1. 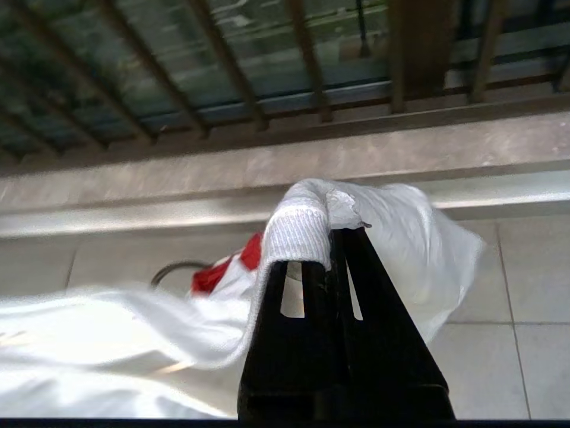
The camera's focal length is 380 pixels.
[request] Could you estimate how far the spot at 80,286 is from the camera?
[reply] about 116.2 cm
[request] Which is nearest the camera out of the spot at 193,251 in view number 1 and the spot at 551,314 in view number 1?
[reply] the spot at 551,314 in view number 1
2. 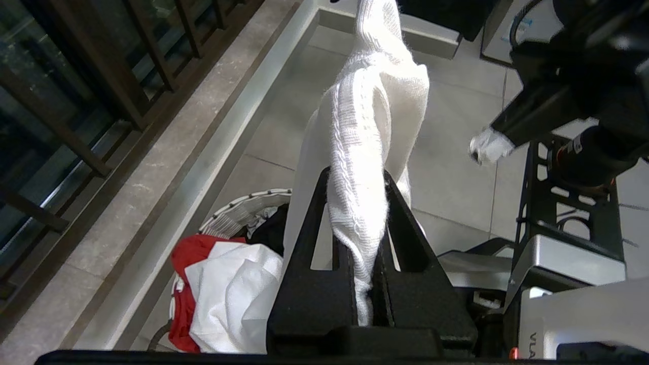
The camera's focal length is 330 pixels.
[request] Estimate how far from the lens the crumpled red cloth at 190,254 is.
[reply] about 55.2 cm
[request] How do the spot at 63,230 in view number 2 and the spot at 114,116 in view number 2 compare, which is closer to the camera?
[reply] the spot at 63,230 in view number 2
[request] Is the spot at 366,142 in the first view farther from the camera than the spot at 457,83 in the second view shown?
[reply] no
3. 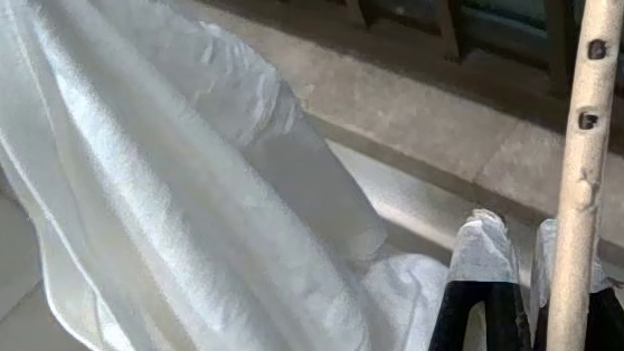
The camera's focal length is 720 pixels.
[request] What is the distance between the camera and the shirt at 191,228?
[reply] about 34.2 cm
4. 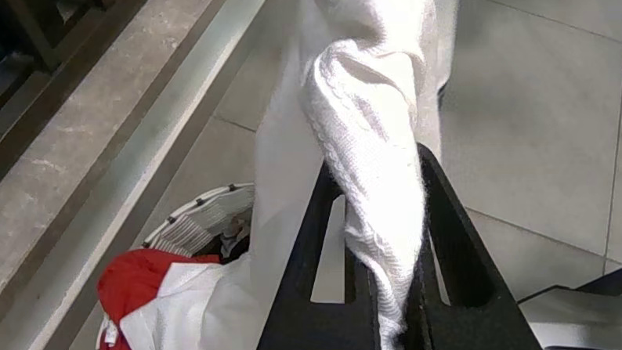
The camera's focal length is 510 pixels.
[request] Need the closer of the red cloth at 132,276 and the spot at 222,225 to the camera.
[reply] the red cloth at 132,276
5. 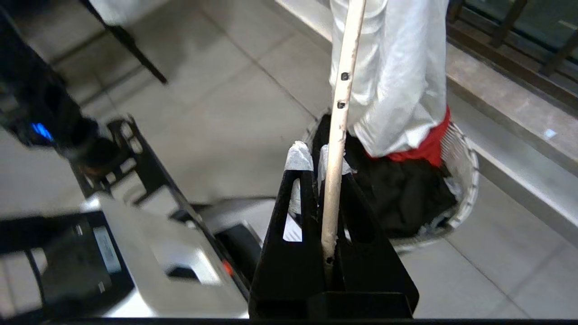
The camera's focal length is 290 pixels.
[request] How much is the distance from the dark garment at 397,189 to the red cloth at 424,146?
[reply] about 10.9 cm
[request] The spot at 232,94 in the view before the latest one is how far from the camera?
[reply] about 108.9 cm
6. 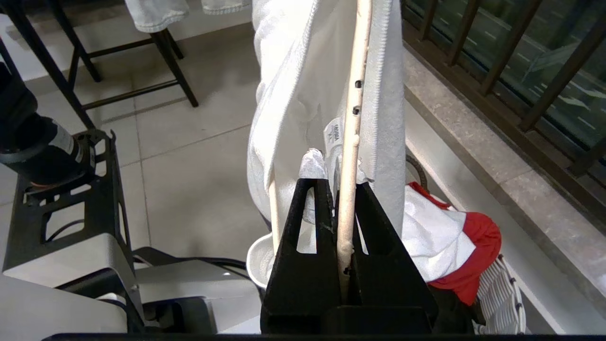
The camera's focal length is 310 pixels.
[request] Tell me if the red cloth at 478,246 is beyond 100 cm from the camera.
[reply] no
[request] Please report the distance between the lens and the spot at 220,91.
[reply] about 134.0 cm
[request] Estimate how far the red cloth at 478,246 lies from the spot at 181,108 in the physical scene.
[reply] about 121.9 cm
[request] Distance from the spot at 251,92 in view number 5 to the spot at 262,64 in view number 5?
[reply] about 14.4 cm
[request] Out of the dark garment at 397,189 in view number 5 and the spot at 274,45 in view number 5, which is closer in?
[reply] the dark garment at 397,189 in view number 5
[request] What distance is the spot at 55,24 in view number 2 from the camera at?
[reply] about 51.9 cm
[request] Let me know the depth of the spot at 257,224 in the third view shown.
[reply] about 36.8 cm
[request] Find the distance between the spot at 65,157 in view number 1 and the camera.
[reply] about 89.5 cm
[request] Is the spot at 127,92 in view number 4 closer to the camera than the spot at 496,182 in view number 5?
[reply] yes
